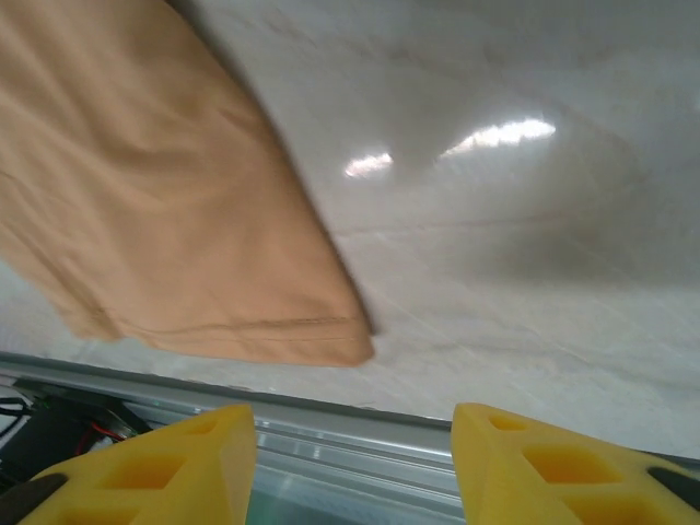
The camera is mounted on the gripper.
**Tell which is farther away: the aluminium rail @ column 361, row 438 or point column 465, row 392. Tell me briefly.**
The more distant is the aluminium rail @ column 361, row 438.

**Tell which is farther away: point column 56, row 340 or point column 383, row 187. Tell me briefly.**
The more distant is point column 56, row 340.

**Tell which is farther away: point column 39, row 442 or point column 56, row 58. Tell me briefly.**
The more distant is point column 39, row 442.

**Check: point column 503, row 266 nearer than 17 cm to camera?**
Yes

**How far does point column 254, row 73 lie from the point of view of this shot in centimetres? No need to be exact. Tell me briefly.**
The depth is 9 cm.

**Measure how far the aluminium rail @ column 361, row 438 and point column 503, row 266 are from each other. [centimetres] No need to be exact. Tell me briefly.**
They're about 14 cm apart.

